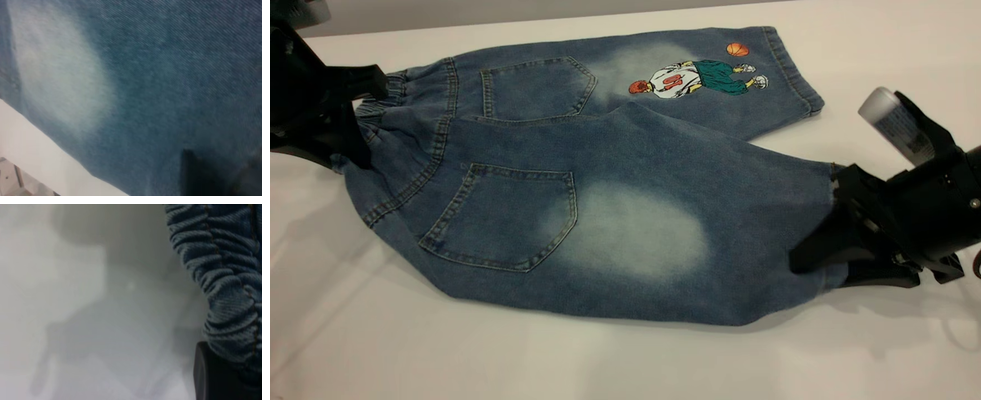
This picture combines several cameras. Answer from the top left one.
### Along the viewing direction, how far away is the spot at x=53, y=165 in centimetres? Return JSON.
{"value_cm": 26.7}

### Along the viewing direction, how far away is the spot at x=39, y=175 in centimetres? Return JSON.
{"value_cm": 30.0}

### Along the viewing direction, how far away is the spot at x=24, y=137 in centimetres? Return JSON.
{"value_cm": 29.9}

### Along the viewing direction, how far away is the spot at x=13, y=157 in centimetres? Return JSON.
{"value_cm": 34.4}

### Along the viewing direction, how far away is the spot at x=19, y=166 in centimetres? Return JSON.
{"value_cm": 33.9}

